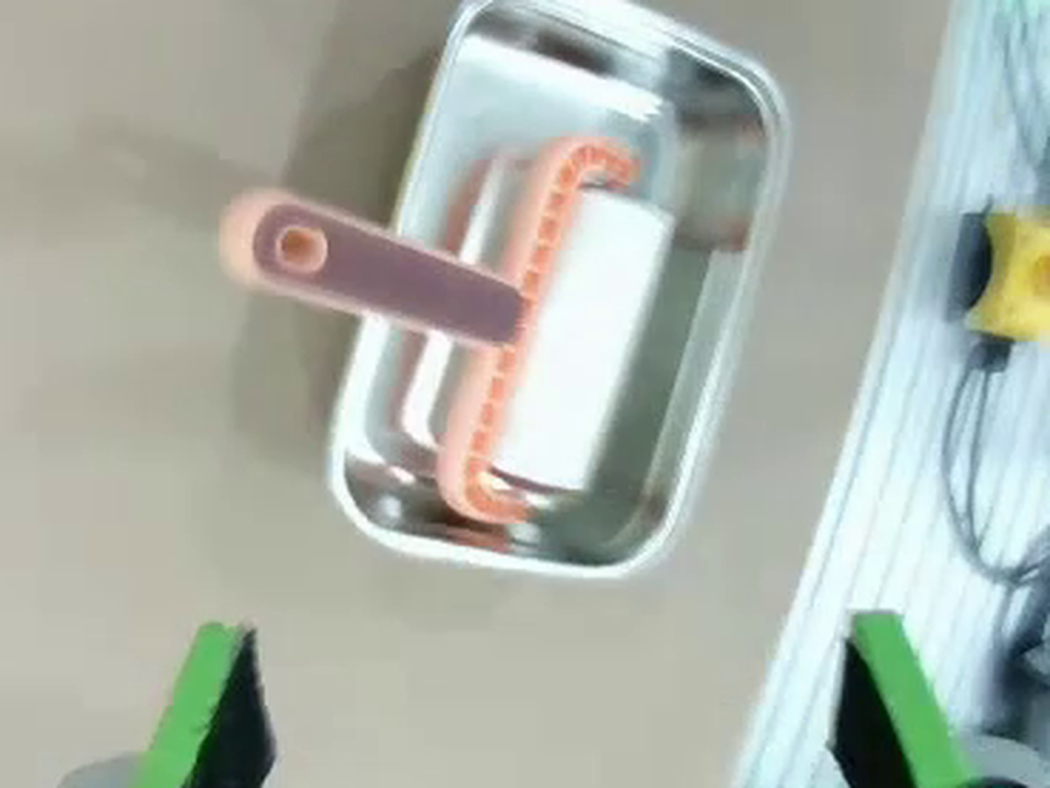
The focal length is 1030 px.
* **true width of the handle located at (x=314, y=254):** 23mm
* **depth at the handle located at (x=314, y=254):** 260mm
